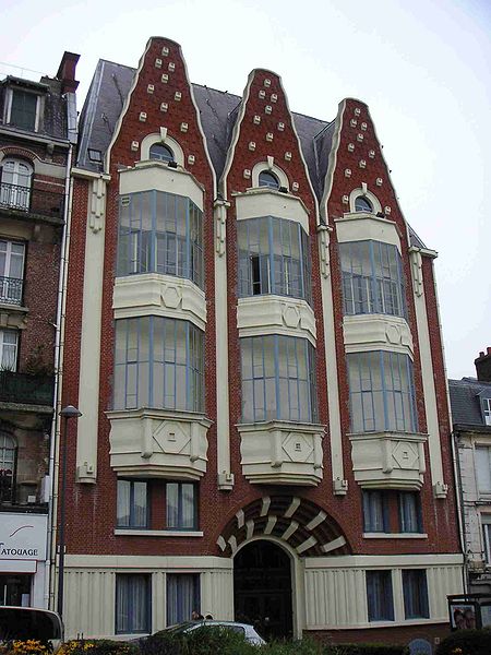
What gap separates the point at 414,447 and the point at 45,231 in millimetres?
14598

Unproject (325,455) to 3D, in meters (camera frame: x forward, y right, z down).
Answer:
(27.72, 2.73, 4.36)

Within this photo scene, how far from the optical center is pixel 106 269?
26688 millimetres

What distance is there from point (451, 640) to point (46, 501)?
1160 cm

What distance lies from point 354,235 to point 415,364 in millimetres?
5416

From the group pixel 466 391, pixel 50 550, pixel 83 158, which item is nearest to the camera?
pixel 50 550

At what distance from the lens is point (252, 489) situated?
2627cm

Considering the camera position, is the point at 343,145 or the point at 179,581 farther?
the point at 343,145

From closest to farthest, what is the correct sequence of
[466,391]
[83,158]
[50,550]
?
1. [50,550]
2. [83,158]
3. [466,391]

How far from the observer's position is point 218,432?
26.4 meters

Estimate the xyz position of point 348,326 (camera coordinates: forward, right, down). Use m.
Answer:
(29.78, 3.77, -0.02)

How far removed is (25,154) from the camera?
27.2 metres

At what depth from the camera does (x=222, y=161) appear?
31547 mm

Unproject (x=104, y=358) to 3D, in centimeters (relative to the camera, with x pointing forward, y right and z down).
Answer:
(2556, -443, 98)

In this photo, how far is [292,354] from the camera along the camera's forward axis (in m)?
27.8

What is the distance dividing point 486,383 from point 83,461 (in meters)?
19.8

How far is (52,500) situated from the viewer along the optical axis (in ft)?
77.0

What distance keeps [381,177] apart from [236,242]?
25.8ft

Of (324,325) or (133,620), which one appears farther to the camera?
(324,325)

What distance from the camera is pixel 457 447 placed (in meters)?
31.0

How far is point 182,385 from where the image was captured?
25875 millimetres

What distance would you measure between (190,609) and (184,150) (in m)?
15.7
